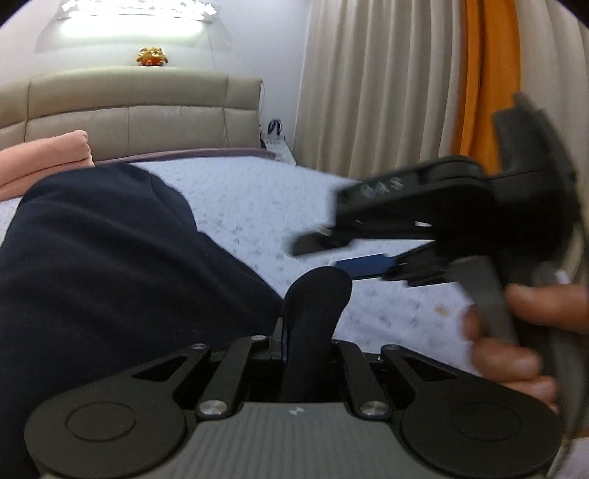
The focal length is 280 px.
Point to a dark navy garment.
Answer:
[103, 251]

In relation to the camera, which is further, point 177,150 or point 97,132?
point 177,150

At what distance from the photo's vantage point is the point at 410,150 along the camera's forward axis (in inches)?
62.40

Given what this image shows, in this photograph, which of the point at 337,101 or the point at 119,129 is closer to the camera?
the point at 119,129

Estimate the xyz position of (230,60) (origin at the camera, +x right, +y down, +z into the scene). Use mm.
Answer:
(-523, -1564, 1694)

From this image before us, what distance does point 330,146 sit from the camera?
2079mm

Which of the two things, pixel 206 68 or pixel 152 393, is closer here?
pixel 152 393

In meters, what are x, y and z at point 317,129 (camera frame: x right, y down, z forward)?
(0.168, -1.106, 2.134)

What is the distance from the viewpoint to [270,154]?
195.5cm

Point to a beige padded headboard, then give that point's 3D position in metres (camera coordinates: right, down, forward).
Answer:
(129, 107), at (-1.011, -0.921, 1.234)

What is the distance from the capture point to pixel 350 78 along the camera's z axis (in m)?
1.72

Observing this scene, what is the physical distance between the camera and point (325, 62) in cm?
185.9

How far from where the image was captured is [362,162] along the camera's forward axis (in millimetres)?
1883

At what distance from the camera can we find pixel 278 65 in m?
1.94

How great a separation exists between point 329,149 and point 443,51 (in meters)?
1.22

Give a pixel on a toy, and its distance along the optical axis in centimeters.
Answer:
(151, 56), 123.6 centimeters

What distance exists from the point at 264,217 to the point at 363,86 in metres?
1.69

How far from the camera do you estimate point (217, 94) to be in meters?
1.61

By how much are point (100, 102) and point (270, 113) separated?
1.43 meters

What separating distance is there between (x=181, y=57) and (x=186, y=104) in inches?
17.69
